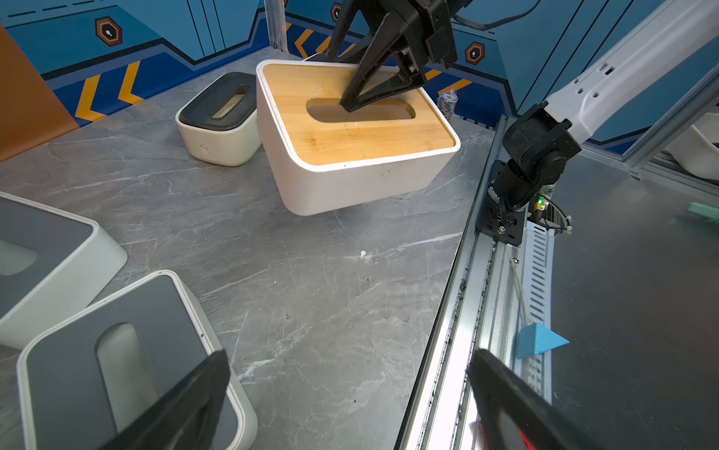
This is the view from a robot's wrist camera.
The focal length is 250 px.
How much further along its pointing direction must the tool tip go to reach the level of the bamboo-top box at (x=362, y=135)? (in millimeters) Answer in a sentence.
The approach-axis offset between the TCP and the bamboo-top box at (x=362, y=135) is 152mm.
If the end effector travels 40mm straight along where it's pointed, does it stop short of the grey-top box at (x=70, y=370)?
Yes
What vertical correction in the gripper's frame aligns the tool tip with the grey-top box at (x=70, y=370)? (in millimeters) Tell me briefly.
It's 107mm down in the gripper's frame.
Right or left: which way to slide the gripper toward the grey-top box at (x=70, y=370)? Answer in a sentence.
To reach the grey-top box at (x=70, y=370), the hand has to go left.
